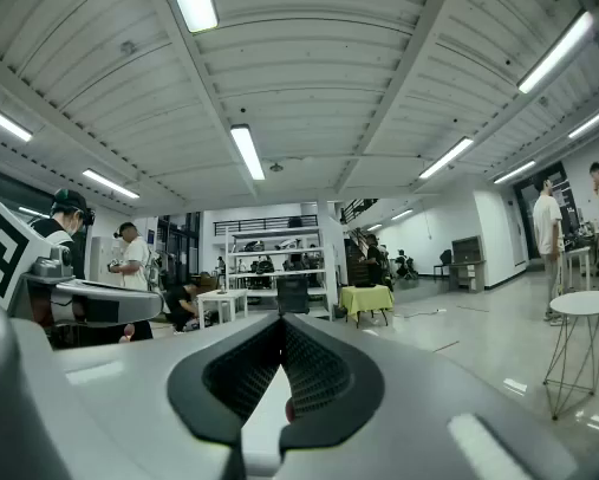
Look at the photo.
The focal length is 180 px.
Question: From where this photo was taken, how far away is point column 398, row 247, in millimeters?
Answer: about 6301 mm

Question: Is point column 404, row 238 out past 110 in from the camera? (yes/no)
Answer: yes

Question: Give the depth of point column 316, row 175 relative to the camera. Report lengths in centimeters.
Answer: about 362.2 cm

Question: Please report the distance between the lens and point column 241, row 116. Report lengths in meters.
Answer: about 1.856 m

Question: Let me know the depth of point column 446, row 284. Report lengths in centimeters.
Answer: about 441.7 cm

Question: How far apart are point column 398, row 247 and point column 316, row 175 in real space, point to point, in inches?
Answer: about 181.6 in

